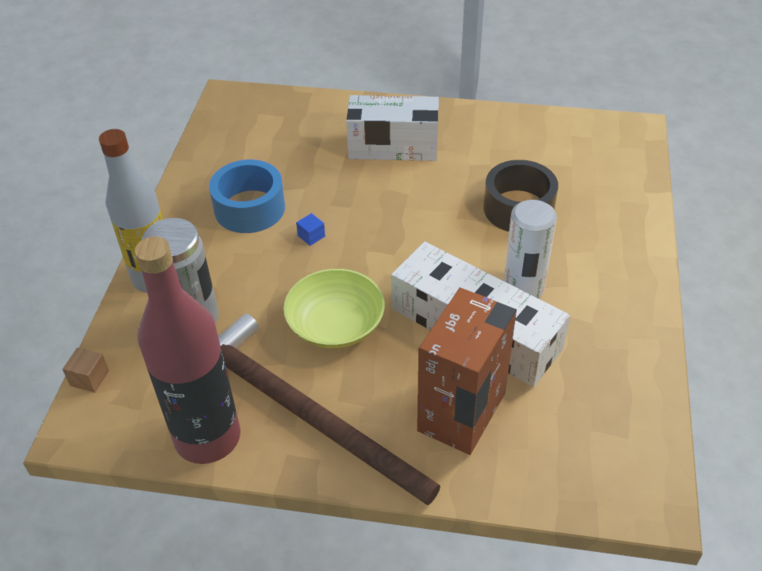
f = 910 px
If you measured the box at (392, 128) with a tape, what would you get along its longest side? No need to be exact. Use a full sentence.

From one end to the other, the box at (392, 128) is roughly 13 centimeters.

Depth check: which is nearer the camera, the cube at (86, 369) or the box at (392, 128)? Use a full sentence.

From the camera's viewpoint, the closer of the cube at (86, 369) and the box at (392, 128) is the cube.

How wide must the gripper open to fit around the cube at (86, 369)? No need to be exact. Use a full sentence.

The breadth of the cube at (86, 369) is about 4 centimeters.

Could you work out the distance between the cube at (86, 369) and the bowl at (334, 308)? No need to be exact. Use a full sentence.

The vector from the cube at (86, 369) to the bowl at (334, 308) has a length of 31 centimeters.

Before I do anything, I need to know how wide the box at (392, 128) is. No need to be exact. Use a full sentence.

A gripper closing on the box at (392, 128) needs an opening of about 9 centimeters.

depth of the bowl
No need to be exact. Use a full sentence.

The range from the camera to the bowl is 115 centimeters.

